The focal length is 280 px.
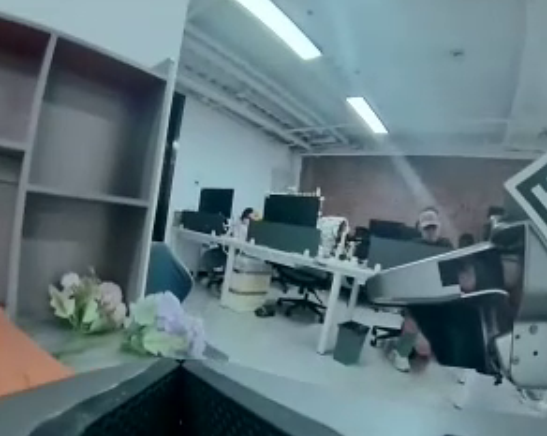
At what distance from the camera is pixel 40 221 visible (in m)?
0.442

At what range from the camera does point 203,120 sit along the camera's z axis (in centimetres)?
395.8

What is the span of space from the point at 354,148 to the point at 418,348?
3.740 metres

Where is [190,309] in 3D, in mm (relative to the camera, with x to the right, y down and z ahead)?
(-839, 984, 2784)

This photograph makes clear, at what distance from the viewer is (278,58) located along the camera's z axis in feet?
9.901

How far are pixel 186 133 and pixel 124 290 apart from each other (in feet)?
11.730

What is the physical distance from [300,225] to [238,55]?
194.7 cm

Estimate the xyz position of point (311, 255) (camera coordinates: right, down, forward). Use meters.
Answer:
(0.335, 0.321, 2.497)

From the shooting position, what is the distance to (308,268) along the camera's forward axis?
133.15 inches

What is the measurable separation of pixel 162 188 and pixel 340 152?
136.02 inches

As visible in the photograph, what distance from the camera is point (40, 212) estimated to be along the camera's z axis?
44.0 centimetres

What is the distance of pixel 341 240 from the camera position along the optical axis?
347.2cm

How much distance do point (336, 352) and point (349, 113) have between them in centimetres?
340.8

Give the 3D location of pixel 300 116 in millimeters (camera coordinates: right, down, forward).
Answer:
(466, -1561, 4363)

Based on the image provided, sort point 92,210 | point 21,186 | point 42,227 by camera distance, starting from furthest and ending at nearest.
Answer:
point 92,210
point 42,227
point 21,186

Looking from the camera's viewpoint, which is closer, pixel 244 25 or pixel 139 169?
pixel 139 169

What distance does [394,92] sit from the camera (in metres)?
3.543

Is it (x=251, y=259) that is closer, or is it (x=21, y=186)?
(x=21, y=186)

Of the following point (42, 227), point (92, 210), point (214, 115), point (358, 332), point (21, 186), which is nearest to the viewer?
point (21, 186)

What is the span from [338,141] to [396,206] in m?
1.578

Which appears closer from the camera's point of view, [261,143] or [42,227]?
[42,227]

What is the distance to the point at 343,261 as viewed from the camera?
7.792ft

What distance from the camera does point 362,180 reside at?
5267 millimetres
